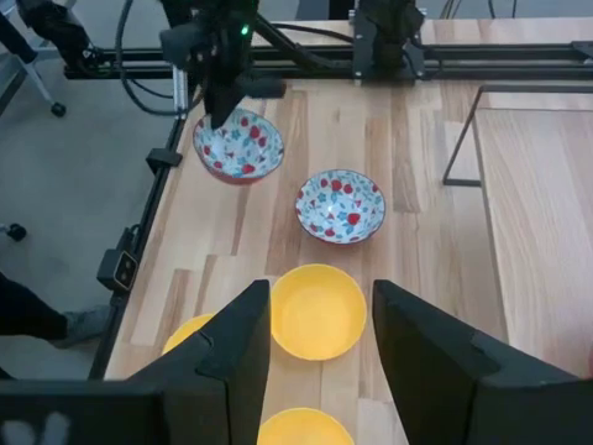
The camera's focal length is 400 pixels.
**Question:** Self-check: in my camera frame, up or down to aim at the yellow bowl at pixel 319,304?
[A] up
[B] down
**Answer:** B

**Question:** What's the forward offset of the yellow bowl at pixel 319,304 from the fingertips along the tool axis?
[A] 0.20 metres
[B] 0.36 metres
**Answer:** B

